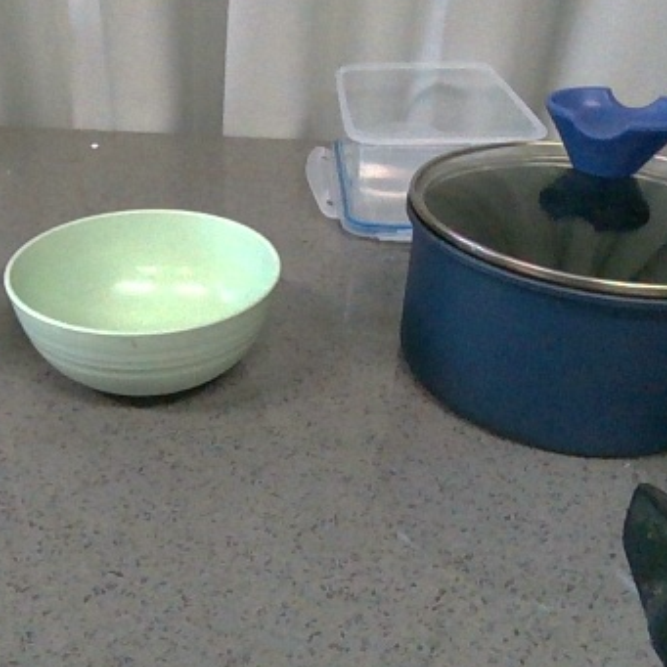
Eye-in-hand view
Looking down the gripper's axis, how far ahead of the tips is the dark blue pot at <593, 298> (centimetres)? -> 18.6 cm
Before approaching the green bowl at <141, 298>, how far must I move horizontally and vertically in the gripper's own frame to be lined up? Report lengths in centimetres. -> 5.6 cm left and 13.4 cm down
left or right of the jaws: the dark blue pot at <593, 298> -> right
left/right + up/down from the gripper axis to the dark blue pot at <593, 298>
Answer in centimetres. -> 13.1 cm right and 6.8 cm down
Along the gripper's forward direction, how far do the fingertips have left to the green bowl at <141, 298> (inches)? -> 12.2 in
